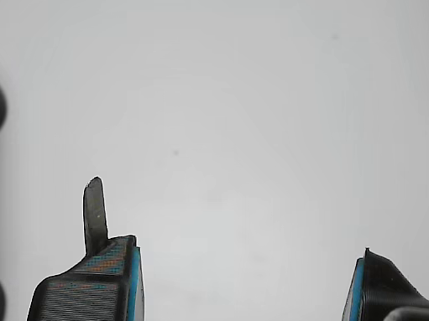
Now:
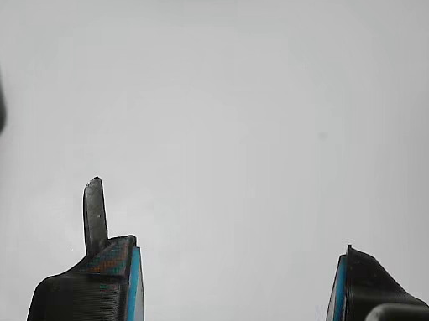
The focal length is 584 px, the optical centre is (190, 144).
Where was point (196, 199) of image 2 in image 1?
[224, 129]
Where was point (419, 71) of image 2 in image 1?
out of view
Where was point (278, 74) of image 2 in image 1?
out of view
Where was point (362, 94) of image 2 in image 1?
out of view
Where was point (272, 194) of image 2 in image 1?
[305, 102]
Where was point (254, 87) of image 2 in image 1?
[256, 5]
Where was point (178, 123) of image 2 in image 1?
[185, 62]
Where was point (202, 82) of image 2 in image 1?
[200, 16]
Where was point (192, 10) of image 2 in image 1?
out of view
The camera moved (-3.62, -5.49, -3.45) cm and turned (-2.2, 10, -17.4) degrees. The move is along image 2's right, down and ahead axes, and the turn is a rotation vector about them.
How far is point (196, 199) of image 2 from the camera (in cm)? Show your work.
Match in image 1: (224, 129)
Lens distortion: small
Without the rotation = (224, 129) rotated by (2.2, -10, 17.4) degrees = (130, 102)
Disparity in y = 102 - 199 = -97 px
Pixels from centre = 102 - 144 = -42 px
Depth = (focal length * move down - pixels from centre * move ahead) / disparity = (584 * (-5.49) - (-42) * (-3.45)) / (-97) = (-3206.16 - 144.9) / (-97) = -3351.06 / (-97) = 34.5 cm
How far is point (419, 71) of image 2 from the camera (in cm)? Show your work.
Match in image 1: out of view, so can't triangulate
Estimated depth ≈ 42.8 cm
